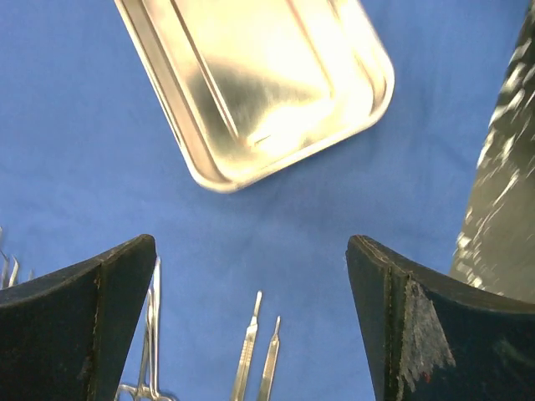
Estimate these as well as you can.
| the blue cloth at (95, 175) L-R distance from jaws | Left 153 millimeters. |
| fingertips to the tray at (262, 83) | 176 millimeters. |
| the blue cloth forward offset from fingertips along the gripper's axis | 139 millimeters. |
